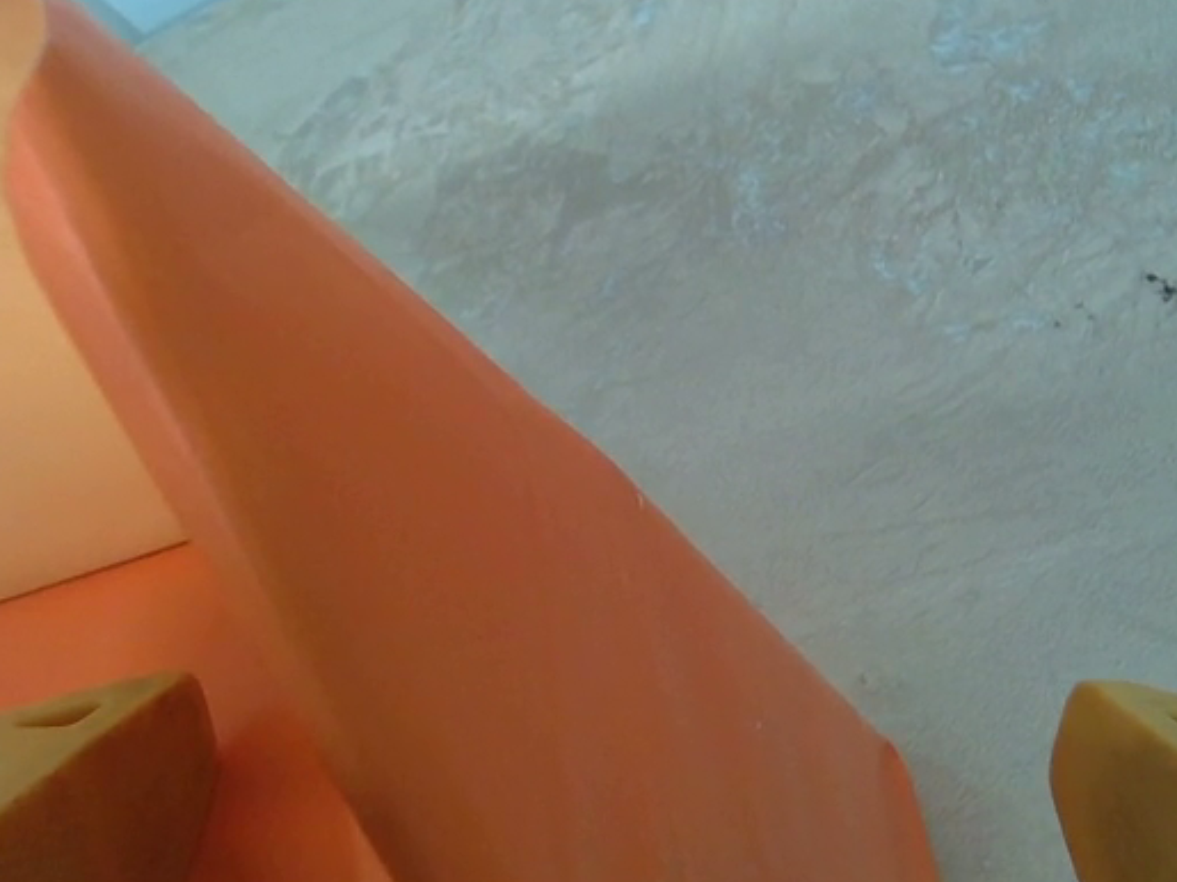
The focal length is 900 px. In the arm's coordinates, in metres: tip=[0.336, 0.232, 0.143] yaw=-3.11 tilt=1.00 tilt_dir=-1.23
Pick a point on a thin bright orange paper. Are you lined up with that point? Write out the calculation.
Thin bright orange paper: at (442, 666)
Going straight down, the gripper lands at: (867, 785)
Gap right in the picture: about -0.007 m
Gap up in the picture: about 0.002 m
Picture right, in the arm's axes = (cos(yaw), sin(yaw)) = (cos(-3.11), sin(-3.11)) = (-1.000, -0.032)
Picture up, in the arm's axes = (-sin(yaw), cos(yaw)) = (0.032, -1.000)
Move = gap right * picture right + gap up * picture up = -0.007 * (-1.000, -0.032) + 0.002 * (0.032, -1.000) = (0.007, -0.002) m
Goal = tip + move = (0.336, 0.232) + (0.007, -0.002) = (0.343, 0.230) m
Length of the move = sqrt(0.007^2 + (-0.002)^2) = 0.007 m
Lined up (within 0.02 m)? 0.007 < 0.02, so yes
